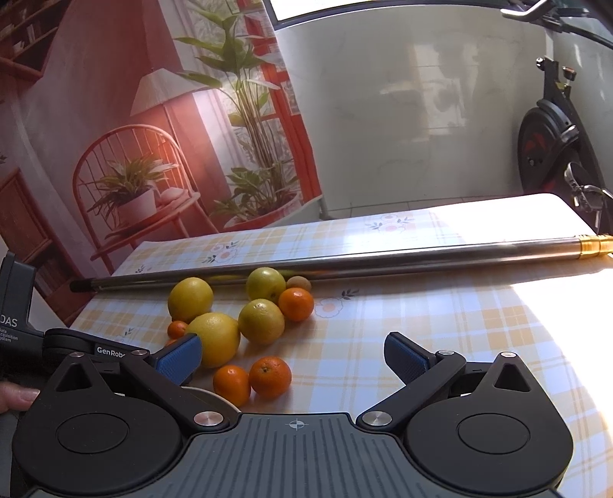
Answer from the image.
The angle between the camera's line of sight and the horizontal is 32°.
